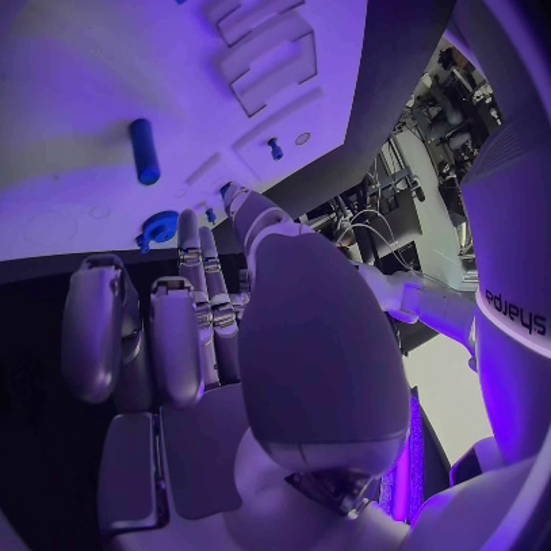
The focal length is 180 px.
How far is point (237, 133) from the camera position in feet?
0.551

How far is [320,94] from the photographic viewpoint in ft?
0.519

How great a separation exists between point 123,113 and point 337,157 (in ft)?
1.269

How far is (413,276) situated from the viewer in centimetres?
44.6

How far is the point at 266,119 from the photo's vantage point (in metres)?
0.169

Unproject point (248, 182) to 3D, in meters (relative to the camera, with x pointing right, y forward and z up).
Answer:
(-0.040, 0.265, 0.116)

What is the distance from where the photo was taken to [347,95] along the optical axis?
0.177 meters

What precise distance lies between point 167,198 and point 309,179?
31.8cm

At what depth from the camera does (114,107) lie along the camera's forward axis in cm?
6.9

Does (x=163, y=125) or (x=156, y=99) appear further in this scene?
(x=163, y=125)

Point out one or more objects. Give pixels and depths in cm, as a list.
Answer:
- gear [159,229]: 22.6 cm
- blue cylinder [142,150]: 8.5 cm

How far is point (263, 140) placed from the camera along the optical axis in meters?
0.189

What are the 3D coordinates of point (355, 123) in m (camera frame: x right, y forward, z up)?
(0.141, 0.257, 0.204)

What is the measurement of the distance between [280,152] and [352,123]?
16.4 cm

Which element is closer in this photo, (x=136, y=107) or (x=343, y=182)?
(x=136, y=107)

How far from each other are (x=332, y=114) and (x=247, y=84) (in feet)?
0.508

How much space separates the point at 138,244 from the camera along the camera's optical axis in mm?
229
